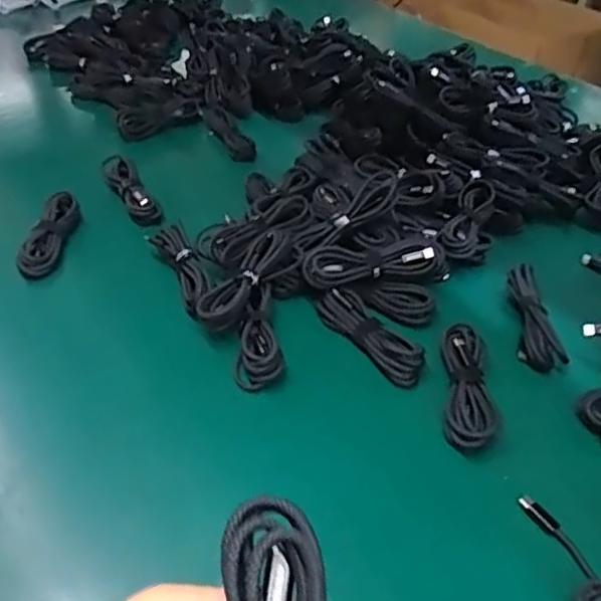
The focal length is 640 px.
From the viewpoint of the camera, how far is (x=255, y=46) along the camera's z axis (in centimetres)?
93.1

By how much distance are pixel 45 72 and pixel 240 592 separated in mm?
949

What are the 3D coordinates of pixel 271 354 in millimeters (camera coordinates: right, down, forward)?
(-21, 39, 457)

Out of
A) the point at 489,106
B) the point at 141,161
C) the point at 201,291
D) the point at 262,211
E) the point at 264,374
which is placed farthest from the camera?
the point at 141,161

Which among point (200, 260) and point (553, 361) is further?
point (200, 260)

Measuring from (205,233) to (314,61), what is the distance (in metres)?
0.42

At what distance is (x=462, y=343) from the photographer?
48.4 centimetres

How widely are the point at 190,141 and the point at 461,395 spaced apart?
504 mm

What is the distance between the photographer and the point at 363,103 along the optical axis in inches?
31.38

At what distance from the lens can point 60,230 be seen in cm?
60.7

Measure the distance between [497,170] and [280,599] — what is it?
1.816 ft

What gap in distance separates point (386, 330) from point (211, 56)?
1.910 ft

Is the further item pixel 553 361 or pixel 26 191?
pixel 26 191

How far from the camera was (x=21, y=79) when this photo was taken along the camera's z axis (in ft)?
4.20

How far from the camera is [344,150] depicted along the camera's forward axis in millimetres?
727

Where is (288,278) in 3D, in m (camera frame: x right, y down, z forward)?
(-0.010, -0.018, 0.540)

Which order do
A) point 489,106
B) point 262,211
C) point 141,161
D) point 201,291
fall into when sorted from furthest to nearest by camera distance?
1. point 141,161
2. point 489,106
3. point 262,211
4. point 201,291

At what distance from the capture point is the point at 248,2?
146.8cm

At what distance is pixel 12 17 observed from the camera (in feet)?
3.86

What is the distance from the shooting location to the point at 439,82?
2.352ft

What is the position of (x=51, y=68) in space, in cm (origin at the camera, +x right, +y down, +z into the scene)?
(-36.8, -34.3, 94.5)

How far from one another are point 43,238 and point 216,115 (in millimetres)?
317
